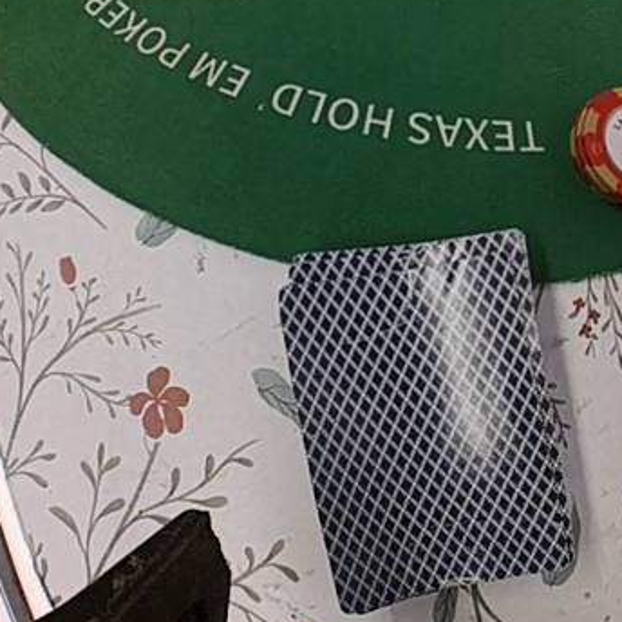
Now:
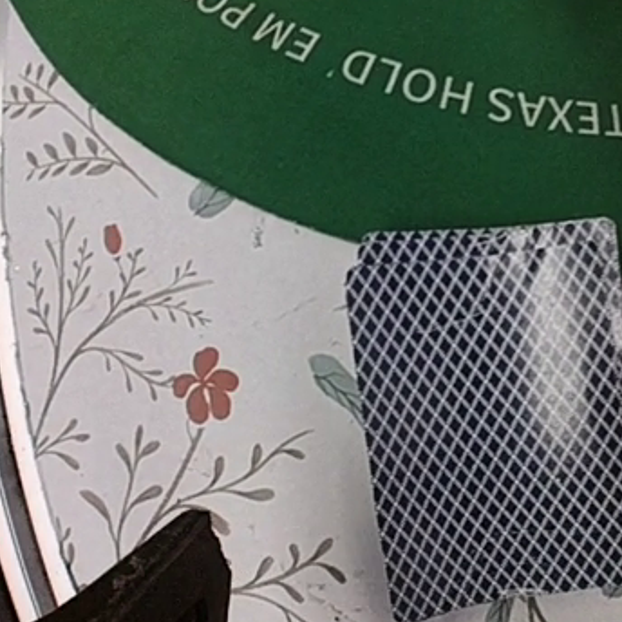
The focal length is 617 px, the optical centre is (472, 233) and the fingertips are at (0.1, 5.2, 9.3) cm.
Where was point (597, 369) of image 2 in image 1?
[514, 370]
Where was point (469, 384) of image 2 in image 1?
[397, 389]
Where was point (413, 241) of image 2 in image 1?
[339, 260]
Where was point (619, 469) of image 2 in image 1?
[541, 461]
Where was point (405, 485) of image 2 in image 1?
[343, 484]
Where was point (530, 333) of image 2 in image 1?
[451, 339]
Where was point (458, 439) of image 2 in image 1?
[389, 440]
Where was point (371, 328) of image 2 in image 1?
[304, 341]
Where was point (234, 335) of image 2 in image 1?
[183, 354]
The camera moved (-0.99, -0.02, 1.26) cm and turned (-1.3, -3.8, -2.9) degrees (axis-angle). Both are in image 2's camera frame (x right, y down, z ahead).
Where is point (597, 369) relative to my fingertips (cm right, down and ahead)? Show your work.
In image 1: (514, 370)
Lens distortion: small
With the camera's turn undone = (514, 370) rotated by (1.3, 3.8, 2.9) degrees = (548, 359)
Shift in x = 548 - 597 = -49 px
Pixels from centre = 548 - 472 = 76 px
Depth = (focal length * move right - pixels from centre * move ahead) / shift = (617 * (-0.99) - 76 * 1.26) / (-49) = (-610.83 - 95.76) / (-49) = -706.59 / (-49) = 14.4 cm
Right of the camera ~ 3.0 cm
Down from the camera ~ 3.3 cm
Offset = (right, down, depth) - fingertips = (3.0, 3.3, 14.4) - (0.1, 5.2, 9.3) = (2.9, -1.9, 5.1) cm
Would closing now pinch that exact spot? no
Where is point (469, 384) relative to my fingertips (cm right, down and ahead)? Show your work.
In image 1: (397, 389)
Lens distortion: small
With the camera's turn undone = (397, 389) rotated by (1.3, 3.8, 2.9) degrees = (431, 370)
Shift in x = 431 - 469 = -38 px
Pixels from centre = 431 - 472 = -41 px
Depth = (focal length * move right - pixels from centre * move ahead) / shift = (617 * (-0.99) - (-41) * 1.26) / (-38) = (-610.83 - (-51.66)) / (-38) = -559.17 / (-38) = 14.7 cm
Right of the camera = (x - centre x) * depth / focal length = (469 - 472) * 14.7 / 617 = -0.1 cm
Down from the camera = (y - centre y) * depth / focal length = (384 - 233) * 14.7 / 617 = 3.6 cm
Offset = (right, down, depth) - fingertips = (-0.1, 3.6, 14.7) - (0.1, 5.2, 9.3) = (-0.2, -1.6, 5.4) cm
Would closing now pinch that exact spot? no
